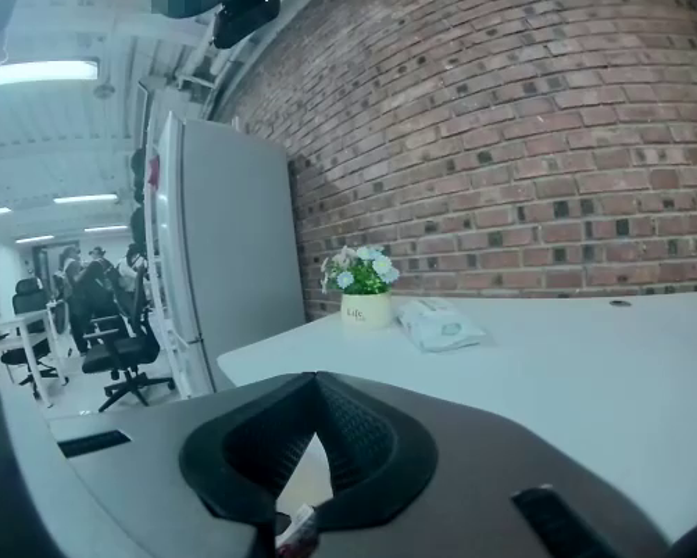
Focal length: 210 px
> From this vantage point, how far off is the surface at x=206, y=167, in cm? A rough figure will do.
58 cm
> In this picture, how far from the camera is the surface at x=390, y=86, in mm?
582 mm
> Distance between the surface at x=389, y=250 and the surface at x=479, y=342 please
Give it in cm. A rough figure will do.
47 cm
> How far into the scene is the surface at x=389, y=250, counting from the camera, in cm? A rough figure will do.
73 cm
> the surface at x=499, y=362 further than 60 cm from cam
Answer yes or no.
No
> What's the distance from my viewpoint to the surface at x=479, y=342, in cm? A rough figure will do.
32 cm
